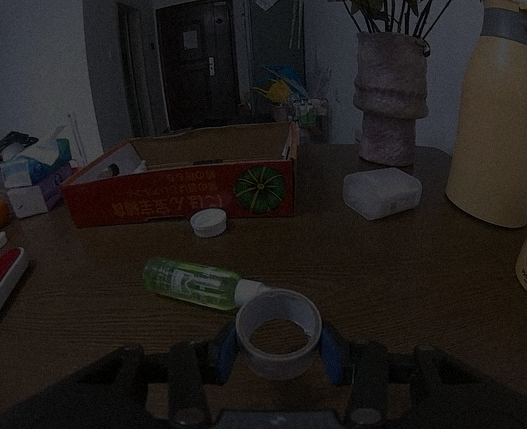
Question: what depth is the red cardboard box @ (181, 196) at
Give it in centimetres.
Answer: 36.1

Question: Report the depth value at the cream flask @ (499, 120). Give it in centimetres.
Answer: 27.1

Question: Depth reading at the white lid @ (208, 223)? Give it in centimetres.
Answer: 33.8

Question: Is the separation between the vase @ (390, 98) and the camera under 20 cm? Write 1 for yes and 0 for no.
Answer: 0

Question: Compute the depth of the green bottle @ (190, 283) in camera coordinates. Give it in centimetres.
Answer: 22.6

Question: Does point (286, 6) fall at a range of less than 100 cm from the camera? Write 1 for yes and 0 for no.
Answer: 0

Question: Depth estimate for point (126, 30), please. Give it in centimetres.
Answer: 311.4

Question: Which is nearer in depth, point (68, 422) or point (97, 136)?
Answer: point (68, 422)

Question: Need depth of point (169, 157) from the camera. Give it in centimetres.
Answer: 57.9

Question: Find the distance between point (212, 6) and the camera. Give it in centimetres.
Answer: 384.2

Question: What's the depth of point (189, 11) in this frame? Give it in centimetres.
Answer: 384.2

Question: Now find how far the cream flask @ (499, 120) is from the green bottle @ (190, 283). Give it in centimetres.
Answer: 38.9

